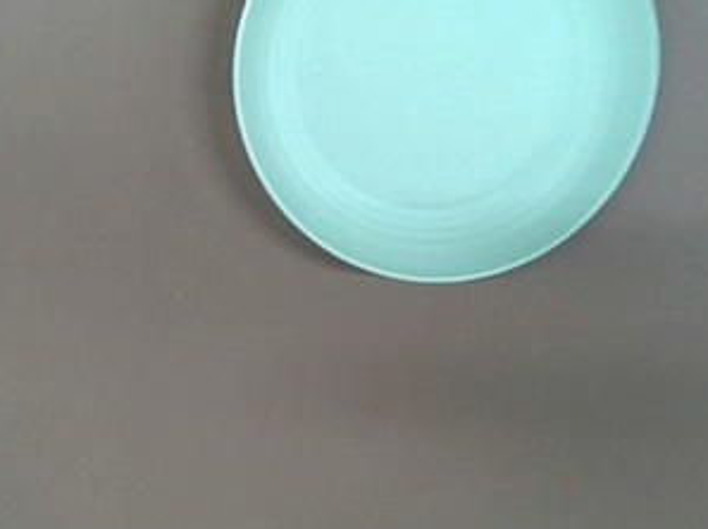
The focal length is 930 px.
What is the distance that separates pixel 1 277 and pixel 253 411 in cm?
16.9

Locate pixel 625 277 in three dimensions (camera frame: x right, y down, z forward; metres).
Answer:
(0.157, 0.007, 0.559)

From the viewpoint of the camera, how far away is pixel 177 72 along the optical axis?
1.638 feet

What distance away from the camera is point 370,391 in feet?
1.834

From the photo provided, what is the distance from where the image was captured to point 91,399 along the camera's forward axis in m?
0.540

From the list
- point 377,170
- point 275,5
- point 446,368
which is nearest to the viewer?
point 275,5

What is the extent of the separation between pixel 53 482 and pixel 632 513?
36.0cm

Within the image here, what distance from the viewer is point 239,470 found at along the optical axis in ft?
1.846

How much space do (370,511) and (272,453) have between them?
7.2 centimetres

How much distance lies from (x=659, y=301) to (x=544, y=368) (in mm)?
77

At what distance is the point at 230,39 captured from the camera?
19.62 inches

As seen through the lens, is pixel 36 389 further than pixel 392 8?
Yes

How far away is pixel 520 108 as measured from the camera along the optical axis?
20.54 inches

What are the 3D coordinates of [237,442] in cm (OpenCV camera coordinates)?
(-7.2, 10.8, 55.8)

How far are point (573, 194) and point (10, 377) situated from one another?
342mm

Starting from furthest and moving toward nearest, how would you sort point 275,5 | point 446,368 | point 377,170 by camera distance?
point 446,368 > point 377,170 > point 275,5

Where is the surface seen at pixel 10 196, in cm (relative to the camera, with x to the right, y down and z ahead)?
(-19.5, -3.9, 50.5)

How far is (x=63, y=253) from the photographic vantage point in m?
0.516

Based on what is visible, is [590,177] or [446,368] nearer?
[590,177]

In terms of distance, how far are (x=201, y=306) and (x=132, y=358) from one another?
0.053 metres

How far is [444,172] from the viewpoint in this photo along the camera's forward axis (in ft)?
1.729

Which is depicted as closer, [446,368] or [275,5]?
[275,5]

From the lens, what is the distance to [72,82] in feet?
1.618
